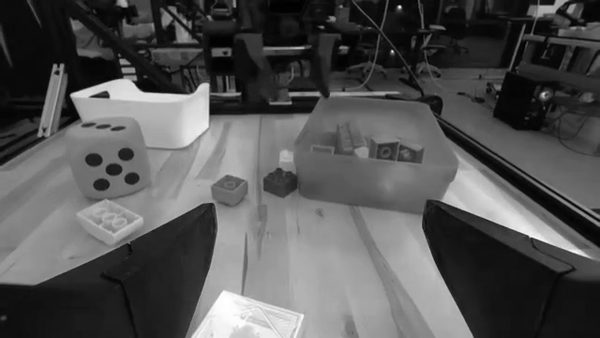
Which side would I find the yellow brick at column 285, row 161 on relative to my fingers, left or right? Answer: Left
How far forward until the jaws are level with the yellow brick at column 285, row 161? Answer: About 12.2 inches
